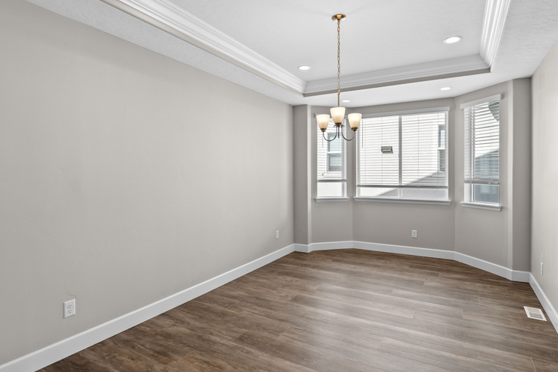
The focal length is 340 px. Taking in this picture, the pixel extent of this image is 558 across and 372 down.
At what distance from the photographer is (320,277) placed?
4349 millimetres

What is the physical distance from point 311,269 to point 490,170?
2.73 m

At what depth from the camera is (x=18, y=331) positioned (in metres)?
2.28

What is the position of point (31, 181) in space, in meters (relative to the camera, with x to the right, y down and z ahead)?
(-1.68, -0.03, 2.33)

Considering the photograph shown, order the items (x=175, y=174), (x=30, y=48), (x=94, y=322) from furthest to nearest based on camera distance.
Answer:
(x=175, y=174) > (x=94, y=322) > (x=30, y=48)

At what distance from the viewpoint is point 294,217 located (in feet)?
18.7

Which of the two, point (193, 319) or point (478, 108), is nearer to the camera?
point (193, 319)

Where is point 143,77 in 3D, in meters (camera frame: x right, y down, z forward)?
(-1.23, -0.99, 3.09)

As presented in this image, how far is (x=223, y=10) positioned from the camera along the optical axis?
2.74 m

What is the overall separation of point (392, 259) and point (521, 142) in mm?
2346

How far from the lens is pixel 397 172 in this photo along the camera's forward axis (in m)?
5.52

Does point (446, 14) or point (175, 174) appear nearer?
point (446, 14)

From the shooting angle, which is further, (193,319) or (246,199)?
(246,199)

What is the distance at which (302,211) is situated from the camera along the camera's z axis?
5593mm

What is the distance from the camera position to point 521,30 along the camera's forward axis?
2.62m

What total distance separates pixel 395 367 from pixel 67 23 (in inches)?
135

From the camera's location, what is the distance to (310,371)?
2.34 metres

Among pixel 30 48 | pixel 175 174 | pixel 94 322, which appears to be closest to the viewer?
pixel 30 48

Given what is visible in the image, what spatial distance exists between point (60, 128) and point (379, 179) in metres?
4.59

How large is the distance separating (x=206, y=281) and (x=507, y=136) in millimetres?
4018

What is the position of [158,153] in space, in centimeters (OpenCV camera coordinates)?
(-114, -31, 324)

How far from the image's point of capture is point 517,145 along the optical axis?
3.96 meters

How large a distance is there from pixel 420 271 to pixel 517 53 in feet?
9.24
